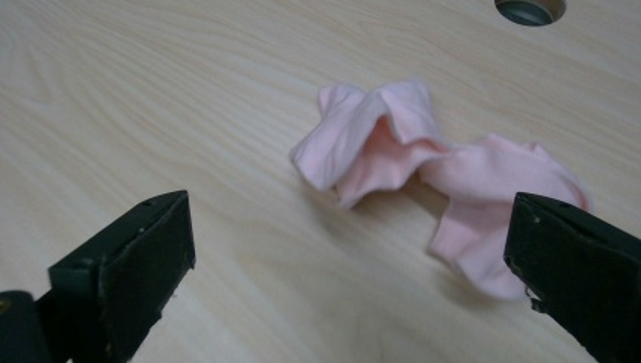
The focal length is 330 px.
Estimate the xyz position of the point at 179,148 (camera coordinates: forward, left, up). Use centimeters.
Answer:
(22.4, 9.6, 2.2)

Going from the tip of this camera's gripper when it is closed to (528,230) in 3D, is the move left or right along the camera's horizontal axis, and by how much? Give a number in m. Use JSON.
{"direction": "right", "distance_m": 0.043}

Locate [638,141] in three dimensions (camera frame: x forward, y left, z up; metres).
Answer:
(0.196, -0.191, 0.024)

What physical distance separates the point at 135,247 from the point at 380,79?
0.20 metres

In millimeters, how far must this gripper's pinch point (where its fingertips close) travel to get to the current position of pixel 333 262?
81

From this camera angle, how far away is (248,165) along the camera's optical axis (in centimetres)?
21.4

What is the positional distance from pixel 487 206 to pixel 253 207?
0.440 feet

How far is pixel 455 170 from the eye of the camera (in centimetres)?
18.1

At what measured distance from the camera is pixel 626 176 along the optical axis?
18.8 centimetres

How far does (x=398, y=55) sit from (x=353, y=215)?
0.416ft

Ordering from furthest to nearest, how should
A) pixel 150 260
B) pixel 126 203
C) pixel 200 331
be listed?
pixel 126 203 → pixel 200 331 → pixel 150 260

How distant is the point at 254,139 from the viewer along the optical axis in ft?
0.73

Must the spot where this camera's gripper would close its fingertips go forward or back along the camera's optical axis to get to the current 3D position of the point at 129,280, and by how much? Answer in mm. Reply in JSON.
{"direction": "back", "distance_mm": 49}

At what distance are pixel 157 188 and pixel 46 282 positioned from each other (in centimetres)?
8.2

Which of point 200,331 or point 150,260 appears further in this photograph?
point 200,331

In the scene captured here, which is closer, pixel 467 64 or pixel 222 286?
pixel 222 286

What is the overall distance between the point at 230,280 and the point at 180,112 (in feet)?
0.42

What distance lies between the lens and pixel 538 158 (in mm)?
182

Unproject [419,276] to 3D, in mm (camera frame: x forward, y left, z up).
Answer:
(176, -54, -51)

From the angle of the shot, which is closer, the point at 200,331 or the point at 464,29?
the point at 200,331

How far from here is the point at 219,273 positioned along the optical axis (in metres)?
0.19

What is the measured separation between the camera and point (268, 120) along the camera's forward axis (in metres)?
0.23

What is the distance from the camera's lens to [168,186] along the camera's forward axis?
0.699 feet

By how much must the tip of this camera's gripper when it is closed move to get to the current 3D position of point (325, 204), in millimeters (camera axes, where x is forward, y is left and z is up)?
(85, 5, -8)

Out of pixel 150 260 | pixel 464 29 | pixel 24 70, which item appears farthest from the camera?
pixel 24 70

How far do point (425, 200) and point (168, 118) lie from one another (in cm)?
18.5

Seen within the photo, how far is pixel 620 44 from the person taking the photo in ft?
0.74
